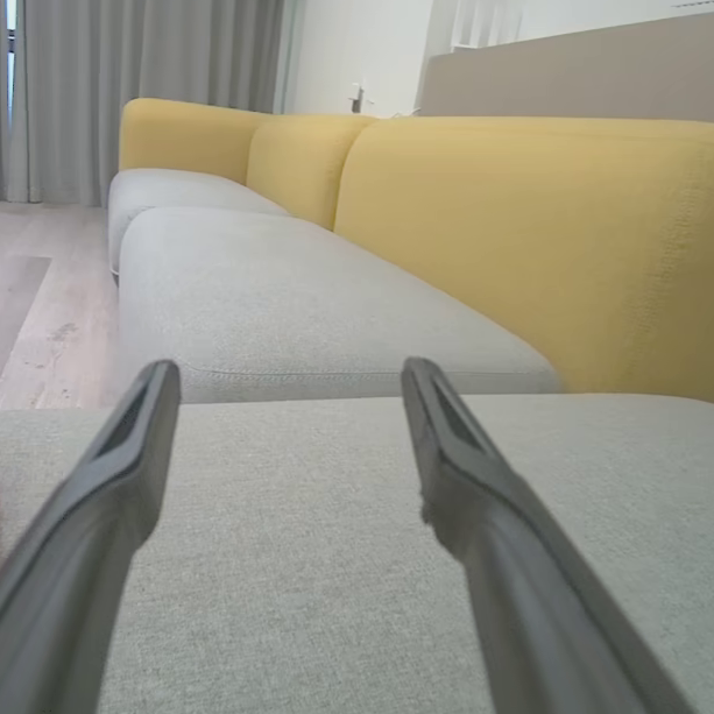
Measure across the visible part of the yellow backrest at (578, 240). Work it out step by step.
Actual size ≈ 39.8 cm
Edge pixels: (562, 375), (593, 121)
Size in the image = √((593 - 562)² + (375 - 121)²) = 256 px
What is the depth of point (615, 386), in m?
0.767
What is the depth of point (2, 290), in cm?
177.6
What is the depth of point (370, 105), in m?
2.209
